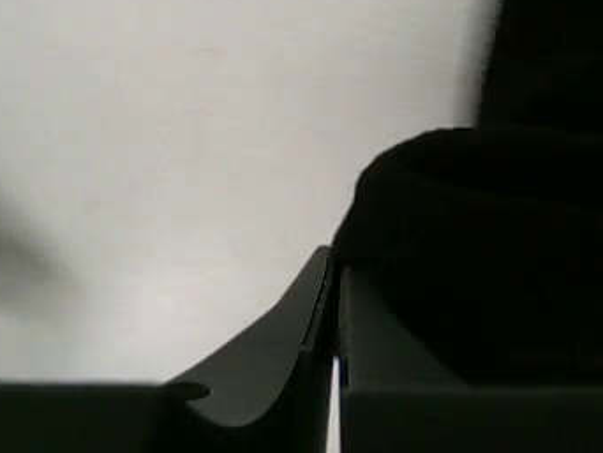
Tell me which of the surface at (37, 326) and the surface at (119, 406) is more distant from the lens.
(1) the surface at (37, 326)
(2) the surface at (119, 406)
(1) the surface at (37, 326)

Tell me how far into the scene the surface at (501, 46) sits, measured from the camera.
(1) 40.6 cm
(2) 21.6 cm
(2) 21.6 cm

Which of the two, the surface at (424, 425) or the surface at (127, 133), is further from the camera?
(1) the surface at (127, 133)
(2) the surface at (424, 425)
(1) the surface at (127, 133)

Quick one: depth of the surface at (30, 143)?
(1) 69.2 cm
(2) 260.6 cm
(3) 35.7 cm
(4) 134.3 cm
(3) 35.7 cm

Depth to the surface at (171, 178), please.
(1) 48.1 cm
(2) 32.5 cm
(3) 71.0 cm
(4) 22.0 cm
(2) 32.5 cm

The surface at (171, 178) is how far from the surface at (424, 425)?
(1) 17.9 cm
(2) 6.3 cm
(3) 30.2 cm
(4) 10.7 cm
(3) 30.2 cm

